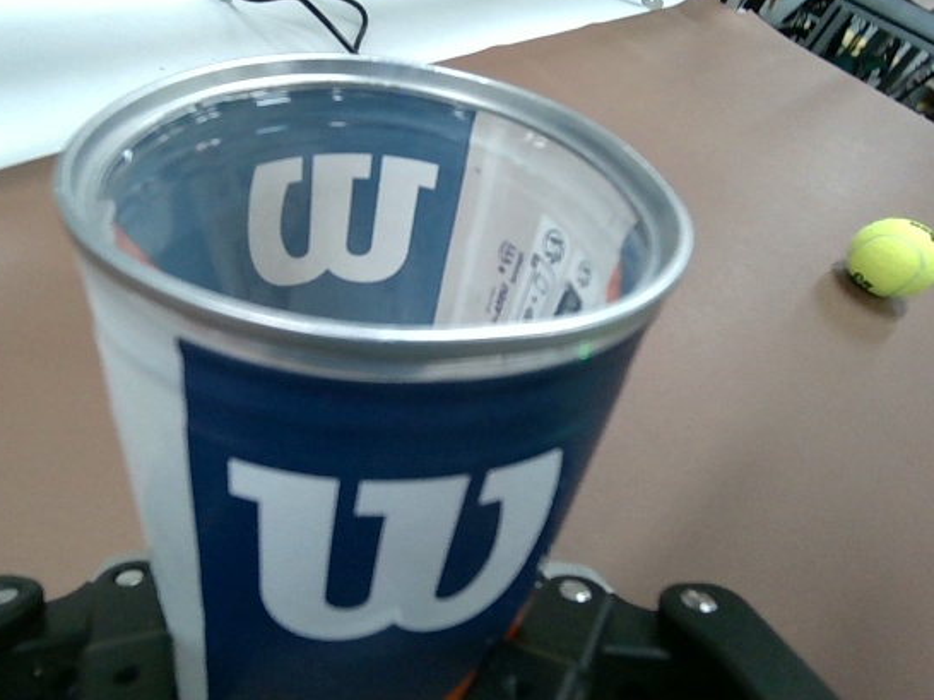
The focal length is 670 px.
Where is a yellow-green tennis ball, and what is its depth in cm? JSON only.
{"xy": [890, 259], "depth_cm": 54.7}
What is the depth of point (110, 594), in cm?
11.0
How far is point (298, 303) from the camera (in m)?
0.135
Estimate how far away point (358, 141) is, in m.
0.123
